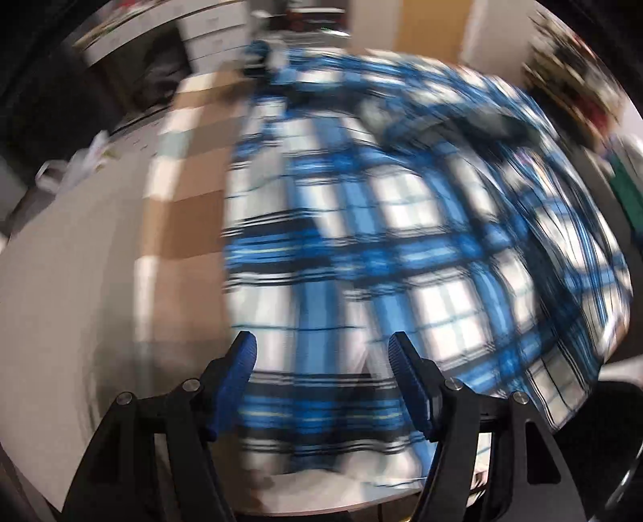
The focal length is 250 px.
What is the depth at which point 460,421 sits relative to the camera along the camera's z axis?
0.051 metres

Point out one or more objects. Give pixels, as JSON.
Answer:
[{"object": "table", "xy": [121, 281]}]

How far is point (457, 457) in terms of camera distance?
4.0 centimetres

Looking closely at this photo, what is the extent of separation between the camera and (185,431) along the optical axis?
0.048 m

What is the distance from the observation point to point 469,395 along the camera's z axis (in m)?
0.061

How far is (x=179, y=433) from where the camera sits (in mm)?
47

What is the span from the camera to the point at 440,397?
0.064 meters

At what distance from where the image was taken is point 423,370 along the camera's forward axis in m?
0.078

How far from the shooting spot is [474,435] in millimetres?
45
